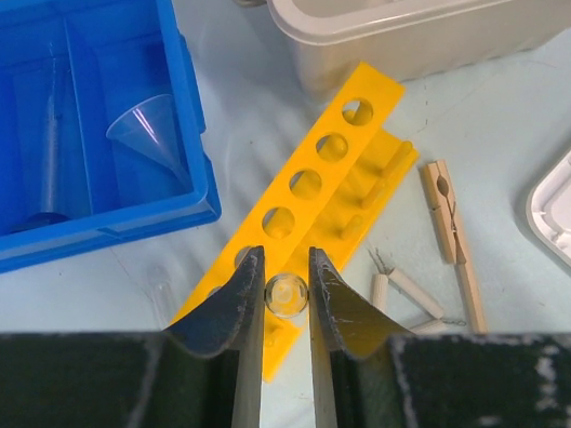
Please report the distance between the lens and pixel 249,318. 4 inches
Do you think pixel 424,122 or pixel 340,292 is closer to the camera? Pixel 340,292
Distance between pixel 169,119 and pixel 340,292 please 11 inches
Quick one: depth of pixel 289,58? 16 inches
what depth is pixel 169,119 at 14 inches
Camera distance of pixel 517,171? 15 inches
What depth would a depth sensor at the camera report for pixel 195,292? 11 inches
